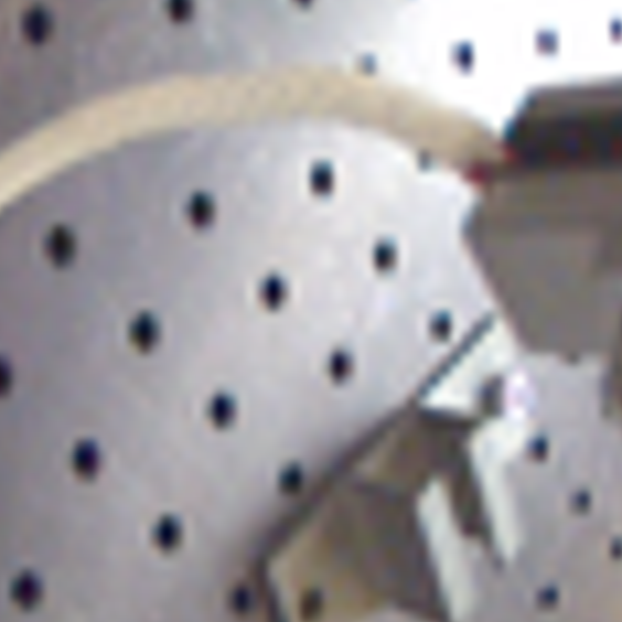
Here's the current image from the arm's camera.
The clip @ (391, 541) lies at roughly 27.4 cm from the camera.
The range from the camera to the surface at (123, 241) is 24.1 cm.
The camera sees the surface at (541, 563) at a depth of 32.9 cm.
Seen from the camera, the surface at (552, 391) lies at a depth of 32.8 cm.
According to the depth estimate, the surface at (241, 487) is 26.3 cm from the camera.
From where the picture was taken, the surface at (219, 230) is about 25.6 cm away.
